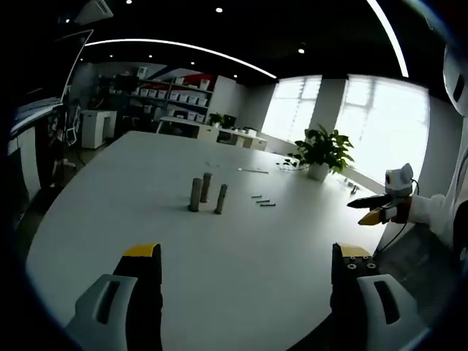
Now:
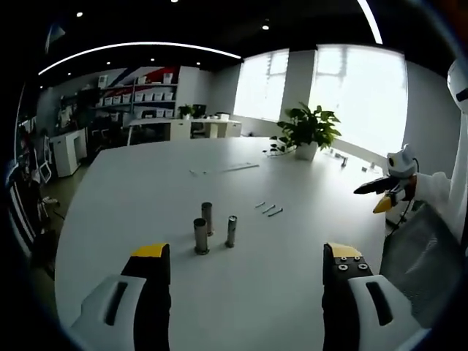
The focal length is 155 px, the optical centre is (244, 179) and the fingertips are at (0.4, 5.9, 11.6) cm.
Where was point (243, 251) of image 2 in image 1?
[229, 221]
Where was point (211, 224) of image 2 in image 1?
[207, 194]
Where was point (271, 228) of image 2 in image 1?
[261, 215]
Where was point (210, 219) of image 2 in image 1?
[208, 188]
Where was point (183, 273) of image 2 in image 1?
[173, 221]
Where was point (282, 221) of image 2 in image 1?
[273, 213]
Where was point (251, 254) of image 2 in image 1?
[237, 226]
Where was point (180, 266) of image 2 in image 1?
[170, 216]
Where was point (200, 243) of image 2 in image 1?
[193, 201]
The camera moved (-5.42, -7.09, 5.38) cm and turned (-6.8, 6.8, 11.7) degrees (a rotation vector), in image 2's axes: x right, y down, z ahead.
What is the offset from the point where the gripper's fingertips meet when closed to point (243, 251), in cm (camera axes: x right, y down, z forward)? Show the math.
In image 1: (229, 221)
Lens distortion: too large to triangulate
Depth by eye ~ 25.2 cm
Right of the camera ~ -0.3 cm
Down from the camera ~ 12.7 cm
From the fingertips = (right, down, depth) - fingertips = (-0.3, 12.7, 25.2) - (0.4, 5.9, 11.6) = (-0.7, 6.8, 13.6) cm
If I closed now, would that point be between the fingertips? no
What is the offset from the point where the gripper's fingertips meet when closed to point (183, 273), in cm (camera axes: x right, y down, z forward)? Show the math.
In image 1: (173, 221)
Lens distortion: too large to triangulate
Depth by eye ~ 19.0 cm
Right of the camera ~ -9.2 cm
Down from the camera ~ 14.2 cm
From the fingertips = (right, down, depth) - fingertips = (-9.2, 14.2, 19.0) - (0.4, 5.9, 11.6) = (-9.6, 8.3, 7.4) cm
If I closed now, would that point be between the fingertips? no
